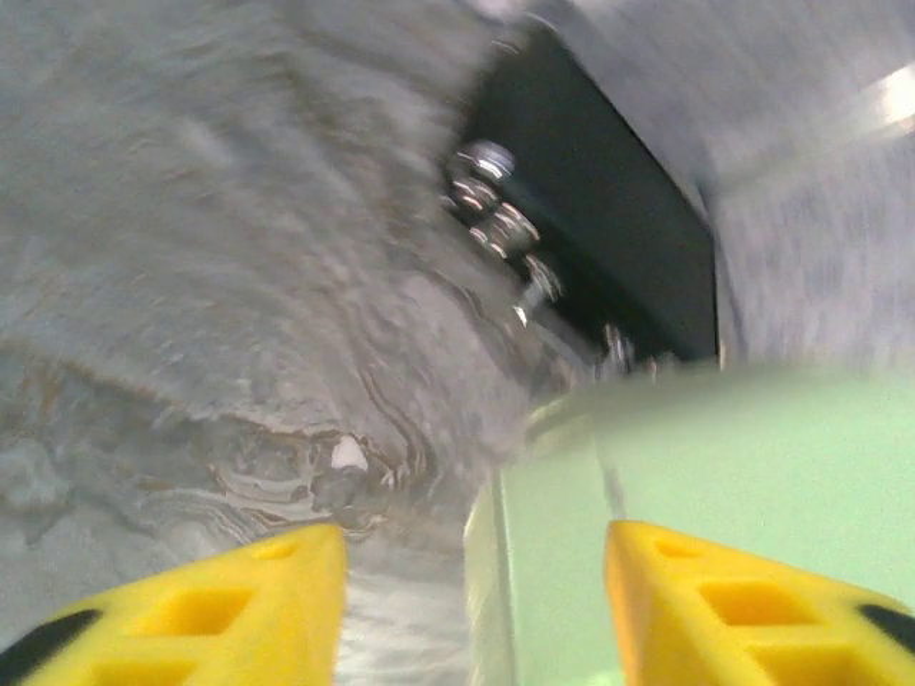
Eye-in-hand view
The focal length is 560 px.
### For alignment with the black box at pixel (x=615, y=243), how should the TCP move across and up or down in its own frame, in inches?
4.3 inches to the right and 1.7 inches down

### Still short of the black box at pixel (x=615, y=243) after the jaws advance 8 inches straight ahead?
yep

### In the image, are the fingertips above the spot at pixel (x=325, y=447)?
nope

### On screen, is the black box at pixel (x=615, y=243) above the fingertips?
yep

